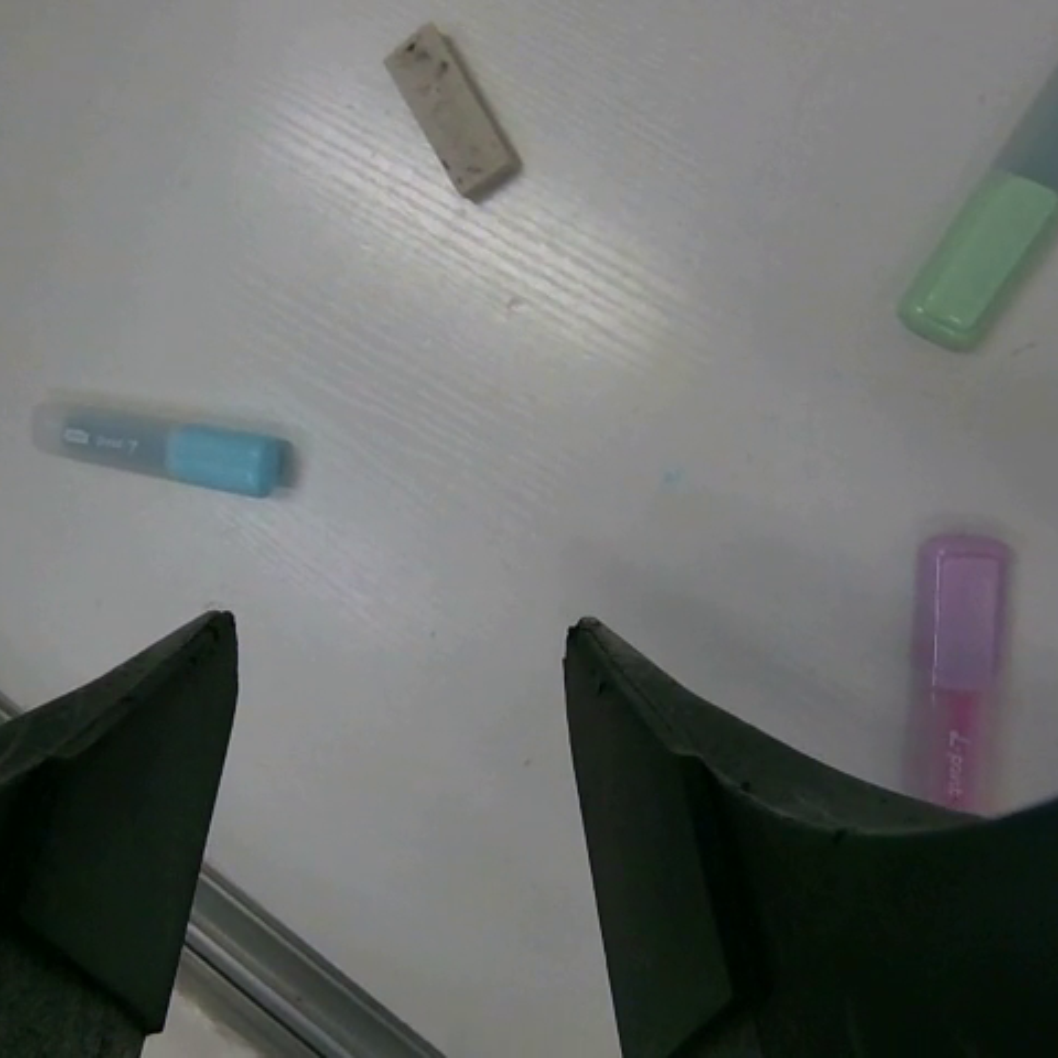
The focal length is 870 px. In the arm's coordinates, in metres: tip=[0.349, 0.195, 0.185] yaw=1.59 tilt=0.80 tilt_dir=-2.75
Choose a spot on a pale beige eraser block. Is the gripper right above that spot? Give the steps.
Pale beige eraser block: at (479, 159)
Going straight down, the gripper lands at: (581, 516)
Error right in the image ≈ -0.035 m
Error up in the image ≈ 0.119 m
Image right, in the arm's axes = (cos(yaw), sin(yaw)) = (cos(1.59), sin(1.59)) = (-0.019, 1.000)
Image up, in the arm's axes = (-sin(yaw), cos(yaw)) = (-1.000, -0.019)
Move = error right * image right + error up * image up = -0.035 * (-0.019, 1.000) + 0.119 * (-1.000, -0.019) = (-0.118, -0.037) m
Goal = tip + move = (0.349, 0.195) + (-0.118, -0.037) = (0.231, 0.158) m
Distance to move = sqrt((-0.118)^2 + (-0.037)^2) = 0.124 m
Lined up (within 0.02 m)? 0.124 >= 0.02, so no
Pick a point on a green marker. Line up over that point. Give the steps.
Green marker: at (1052, 159)
Going straight down, the gripper lands at: (581, 516)
Error right in the image ≈ 0.127 m
Error up in the image ≈ 0.106 m
Image right, in the arm's axes = (cos(yaw), sin(yaw)) = (cos(1.59), sin(1.59)) = (-0.019, 1.000)
Image up, in the arm's axes = (-sin(yaw), cos(yaw)) = (-1.000, -0.019)
Move = error right * image right + error up * image up = 0.127 * (-0.019, 1.000) + 0.106 * (-1.000, -0.019) = (-0.108, 0.125) m
Goal = tip + move = (0.349, 0.195) + (-0.108, 0.125) = (0.241, 0.320) m
Distance to move = sqrt((-0.108)^2 + 0.125^2) = 0.165 m
Lined up to begin with (within 0.02 m)? 0.165 >= 0.02, so no
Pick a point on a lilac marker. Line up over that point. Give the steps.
Lilac marker: at (964, 571)
Going straight down, the gripper lands at: (581, 516)
Error right in the image ≈ 0.116 m
Error up in the image ≈ -0.009 m
Image right, in the arm's axes = (cos(yaw), sin(yaw)) = (cos(1.59), sin(1.59)) = (-0.019, 1.000)
Image up, in the arm's axes = (-sin(yaw), cos(yaw)) = (-1.000, -0.019)
Move = error right * image right + error up * image up = 0.116 * (-0.019, 1.000) + (-0.009) * (-1.000, -0.019) = (0.007, 0.116) m
Goal = tip + move = (0.349, 0.195) + (0.007, 0.116) = (0.356, 0.311) m
Distance to move = sqrt(0.007^2 + 0.116^2) = 0.116 m
Lined up to begin with (within 0.02 m)? 0.116 >= 0.02, so no
